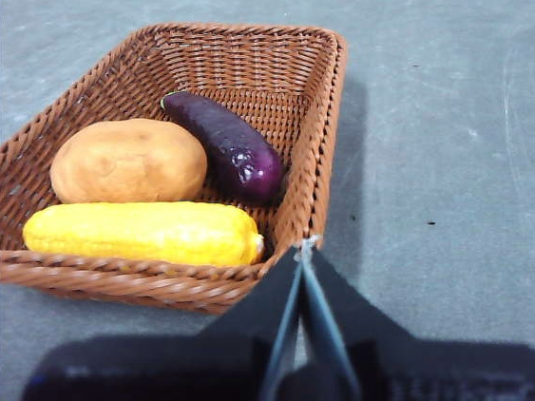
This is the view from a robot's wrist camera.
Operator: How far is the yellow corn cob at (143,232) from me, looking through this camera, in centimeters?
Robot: 21.4 centimeters.
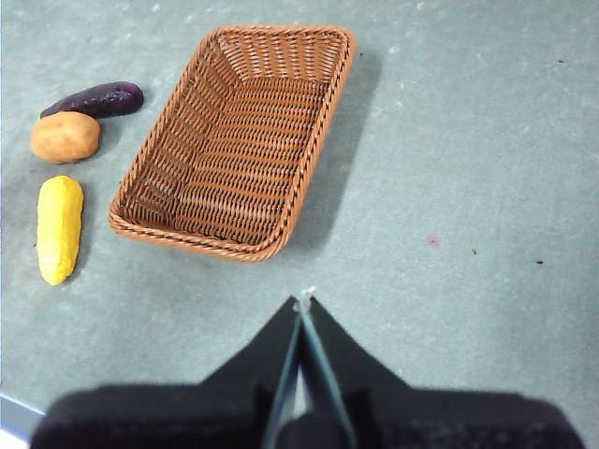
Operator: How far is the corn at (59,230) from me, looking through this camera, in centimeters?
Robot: 45.6 centimeters.
